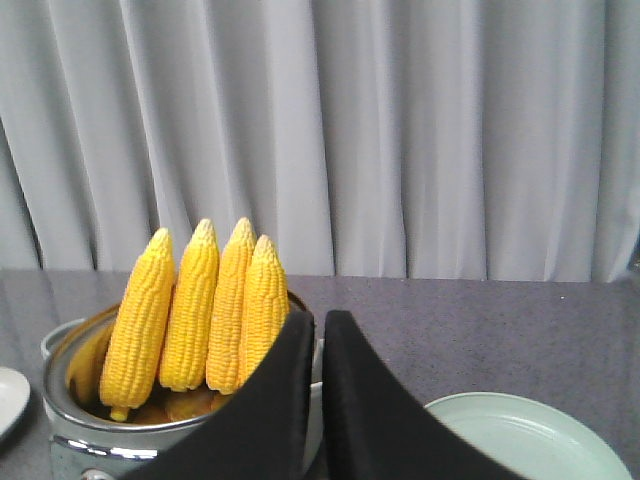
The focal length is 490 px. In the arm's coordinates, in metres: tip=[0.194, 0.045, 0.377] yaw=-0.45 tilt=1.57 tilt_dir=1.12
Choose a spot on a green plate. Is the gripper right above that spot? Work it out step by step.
Green plate: at (534, 439)
Spot straight below the gripper: below the image
Offset right in the image ≈ 0.170 m
Offset up in the image ≈ 0.260 m
Image right, in the arm's axes = (cos(yaw), sin(yaw)) = (cos(-0.45), sin(-0.45)) = (0.900, -0.435)
Image up, in the arm's axes = (-sin(yaw), cos(yaw)) = (0.435, 0.900)
Move = offset right · image right + offset up · image up = 0.170 · (0.900, -0.435) + 0.260 · (0.435, 0.900) = (0.266, 0.160) m
Goal = tip + move = (0.194, 0.045) + (0.266, 0.160) = (0.460, 0.205) m
Distance to move = √(0.266² + 0.160²) = 0.310 m
Lined up (within 0.02 m)? 0.310 ≥ 0.02, so no
